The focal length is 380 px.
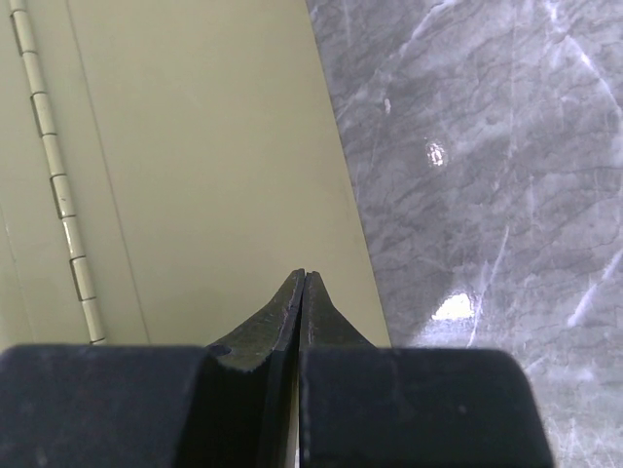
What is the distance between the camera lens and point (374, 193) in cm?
24.5

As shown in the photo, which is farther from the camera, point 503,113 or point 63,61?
point 503,113

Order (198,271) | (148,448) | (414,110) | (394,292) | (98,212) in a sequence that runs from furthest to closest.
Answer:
(394,292)
(414,110)
(198,271)
(98,212)
(148,448)

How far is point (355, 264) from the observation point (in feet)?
0.792

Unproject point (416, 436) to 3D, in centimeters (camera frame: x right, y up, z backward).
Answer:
(0.8, -1.6, -2.9)

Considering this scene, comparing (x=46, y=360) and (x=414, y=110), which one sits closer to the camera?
(x=46, y=360)

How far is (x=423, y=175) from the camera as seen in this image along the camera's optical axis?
22.6cm

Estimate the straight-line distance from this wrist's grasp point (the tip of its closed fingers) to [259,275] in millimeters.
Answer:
35

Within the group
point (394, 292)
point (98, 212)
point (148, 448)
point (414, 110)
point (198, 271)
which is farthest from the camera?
point (394, 292)

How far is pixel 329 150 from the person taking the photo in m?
0.242

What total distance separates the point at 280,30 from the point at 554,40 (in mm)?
148

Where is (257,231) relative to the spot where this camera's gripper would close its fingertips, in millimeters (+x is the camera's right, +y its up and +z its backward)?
(-24, 19, -33)

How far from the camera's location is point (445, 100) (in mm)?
213

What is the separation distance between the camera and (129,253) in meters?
0.135

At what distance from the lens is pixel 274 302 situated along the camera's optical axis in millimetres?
107

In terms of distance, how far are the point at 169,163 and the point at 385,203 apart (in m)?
0.135

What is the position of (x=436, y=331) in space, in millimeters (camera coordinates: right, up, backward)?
(72, -61, -234)

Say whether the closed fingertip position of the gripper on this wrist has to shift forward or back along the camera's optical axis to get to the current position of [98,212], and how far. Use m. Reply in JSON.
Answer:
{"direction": "back", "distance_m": 0.019}

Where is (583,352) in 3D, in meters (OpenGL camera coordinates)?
(0.134, -0.061, -0.192)

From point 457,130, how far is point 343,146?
73 millimetres

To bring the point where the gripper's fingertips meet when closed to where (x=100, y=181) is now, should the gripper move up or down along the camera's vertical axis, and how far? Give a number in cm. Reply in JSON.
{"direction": "up", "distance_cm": 3.6}

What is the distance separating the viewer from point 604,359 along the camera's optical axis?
0.187m

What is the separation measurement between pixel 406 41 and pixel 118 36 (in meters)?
0.152

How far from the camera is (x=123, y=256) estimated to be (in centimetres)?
13.3

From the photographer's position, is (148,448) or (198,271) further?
(198,271)

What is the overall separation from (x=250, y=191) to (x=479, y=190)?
4.87 inches

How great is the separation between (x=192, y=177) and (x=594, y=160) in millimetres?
185
